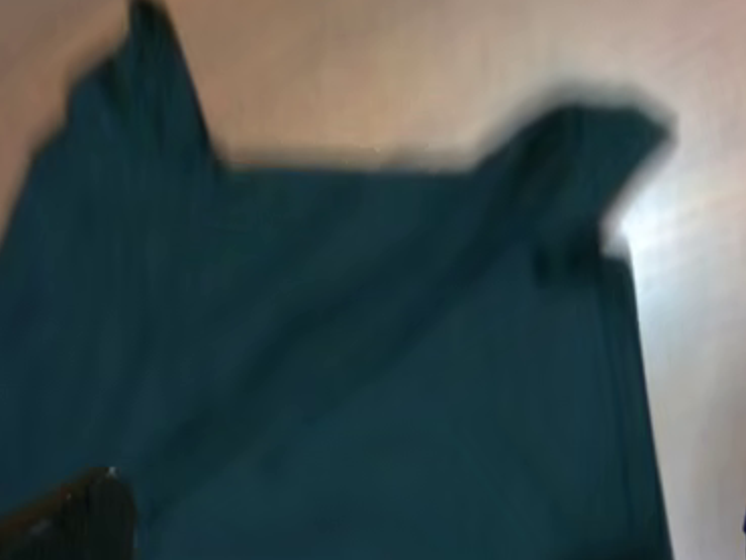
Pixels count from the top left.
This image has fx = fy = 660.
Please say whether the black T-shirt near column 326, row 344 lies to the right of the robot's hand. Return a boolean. false
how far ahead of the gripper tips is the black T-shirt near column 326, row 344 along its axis 12.7 inches
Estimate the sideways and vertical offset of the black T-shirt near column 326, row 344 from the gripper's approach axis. 3.2 inches to the left, then 6.8 inches down
